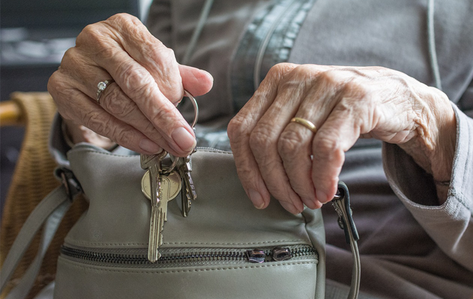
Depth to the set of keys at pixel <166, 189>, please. Depth: 31.5 cm.
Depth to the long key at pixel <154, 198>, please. Depth: 31.0 cm.
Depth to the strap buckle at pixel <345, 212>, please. Depth: 30.2 cm.
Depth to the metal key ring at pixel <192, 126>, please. Depth: 31.4 cm.
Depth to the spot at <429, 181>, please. Depth: 35.1 cm.
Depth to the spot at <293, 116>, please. Depth: 29.0 cm.
